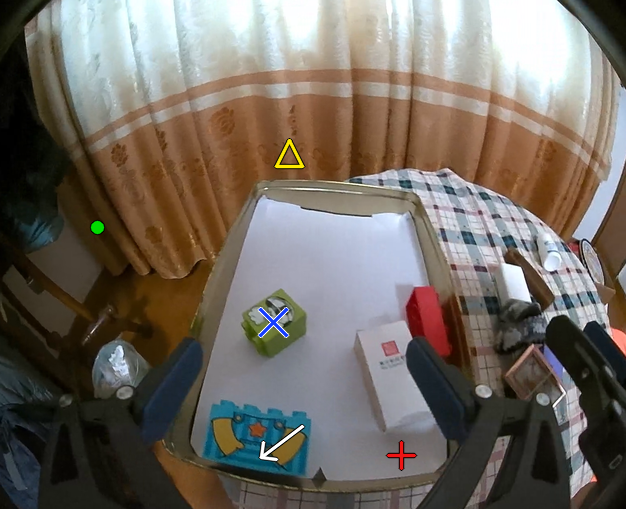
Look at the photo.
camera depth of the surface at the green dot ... 79.5 centimetres.
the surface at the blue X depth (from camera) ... 16.9 centimetres.
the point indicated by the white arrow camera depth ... 10.3 centimetres.
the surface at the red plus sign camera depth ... 12.4 centimetres.
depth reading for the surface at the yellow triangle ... 53.8 centimetres.
